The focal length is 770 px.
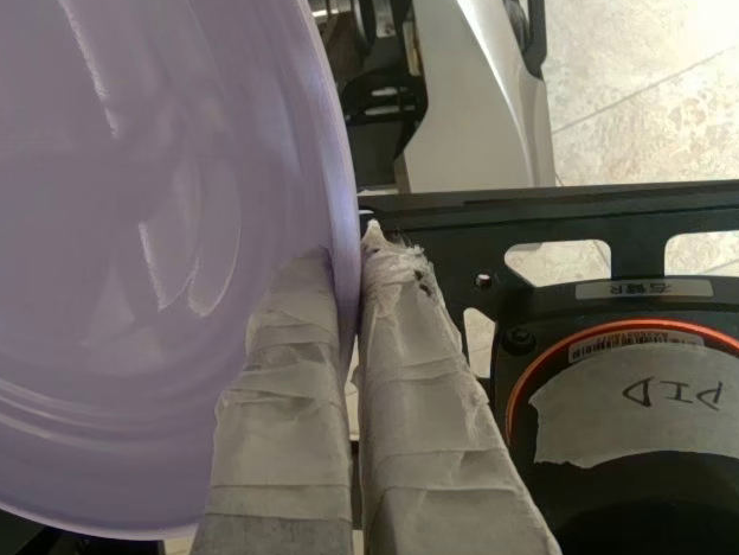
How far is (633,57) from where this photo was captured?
103.5 centimetres

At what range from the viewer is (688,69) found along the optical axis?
1035 mm

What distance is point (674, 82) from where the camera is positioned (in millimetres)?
1045

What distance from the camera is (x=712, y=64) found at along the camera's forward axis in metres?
1.03

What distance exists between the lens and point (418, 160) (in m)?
0.94

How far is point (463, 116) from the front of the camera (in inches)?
34.97

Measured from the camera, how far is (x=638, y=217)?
0.25 metres

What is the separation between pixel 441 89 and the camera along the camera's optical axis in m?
0.88

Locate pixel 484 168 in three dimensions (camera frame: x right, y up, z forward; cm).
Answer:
(13.1, 12.6, 91.8)

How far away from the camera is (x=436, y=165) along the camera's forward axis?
0.94 meters
